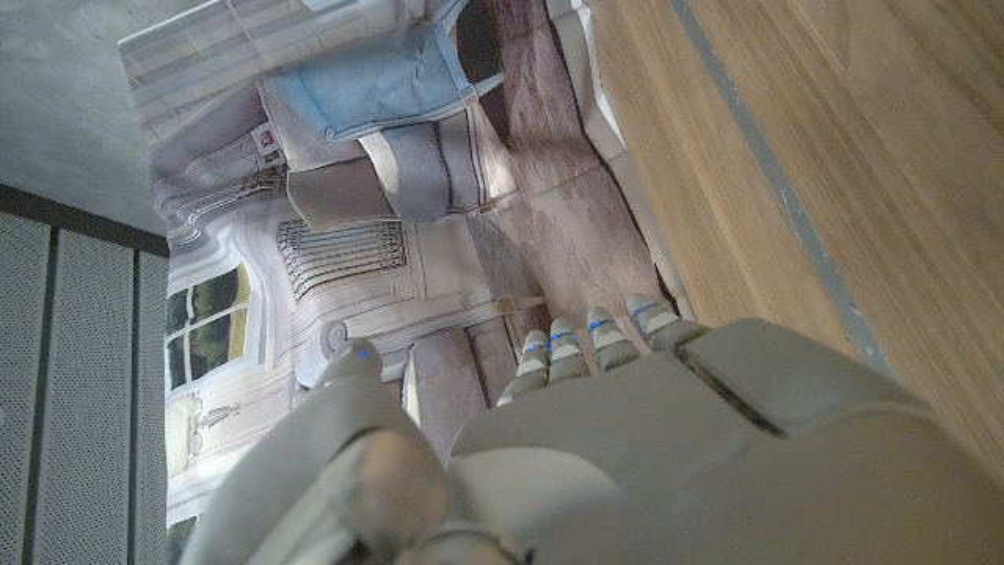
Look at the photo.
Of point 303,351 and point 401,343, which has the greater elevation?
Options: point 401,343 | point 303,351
point 303,351

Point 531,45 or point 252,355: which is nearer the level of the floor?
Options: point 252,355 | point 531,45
point 531,45

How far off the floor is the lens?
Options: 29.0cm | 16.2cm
16.2cm

